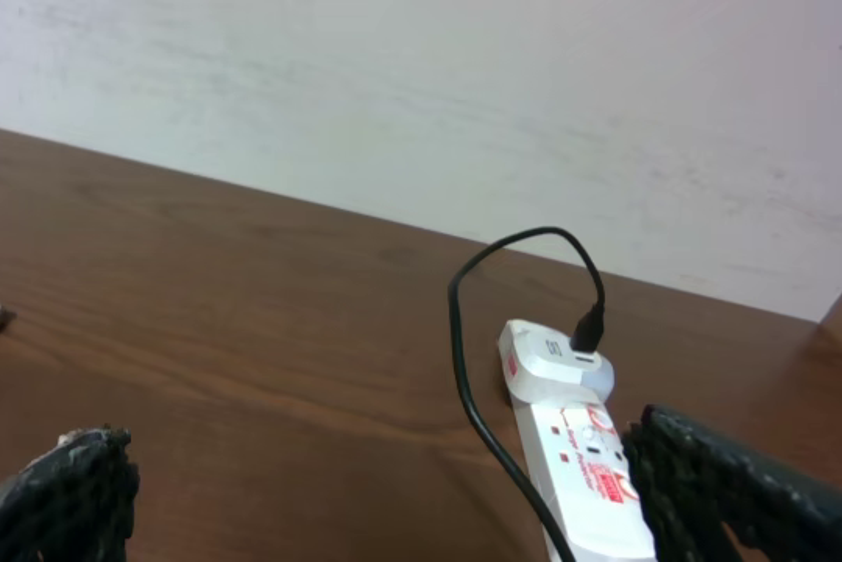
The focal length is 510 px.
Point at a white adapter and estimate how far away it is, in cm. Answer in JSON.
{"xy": [560, 380], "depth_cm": 33.0}
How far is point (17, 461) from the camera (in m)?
0.259
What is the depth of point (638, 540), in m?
0.263
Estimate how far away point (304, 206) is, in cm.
60.3
